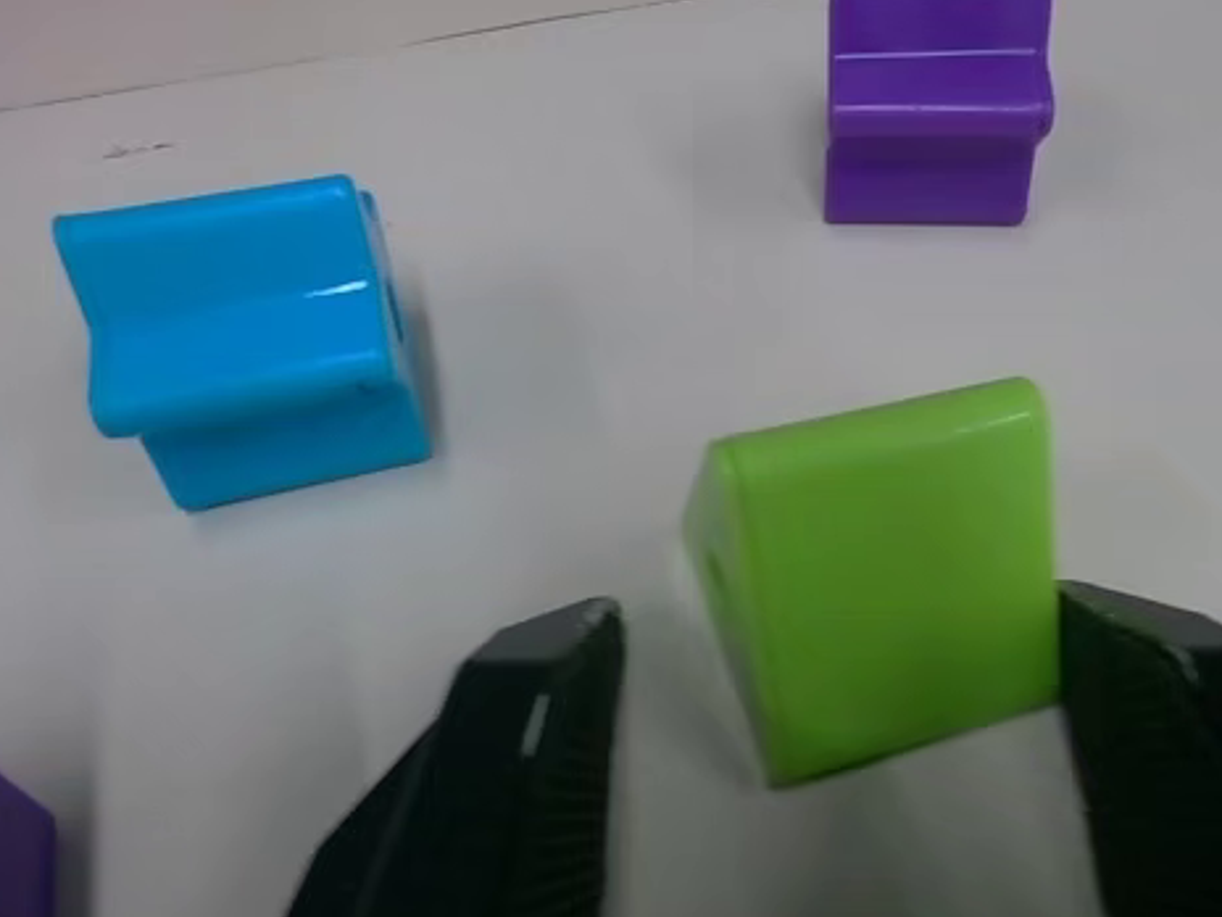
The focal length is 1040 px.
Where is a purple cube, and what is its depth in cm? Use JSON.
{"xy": [938, 90], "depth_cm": 13.9}
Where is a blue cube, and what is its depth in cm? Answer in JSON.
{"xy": [243, 338], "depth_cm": 11.0}
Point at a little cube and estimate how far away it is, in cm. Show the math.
Location: (880, 575)
Edge pixels: (854, 413), (923, 746)
Apparent size = √((923 − 854)² + (746 − 413)²) = 340 px
Real size ≈ 3.2 cm
Distance = focal length × real size / apparent size = 1040 × 3.2 / 340 = 9.8 cm
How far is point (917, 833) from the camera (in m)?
0.09
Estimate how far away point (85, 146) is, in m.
0.18
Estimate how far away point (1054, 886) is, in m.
0.09
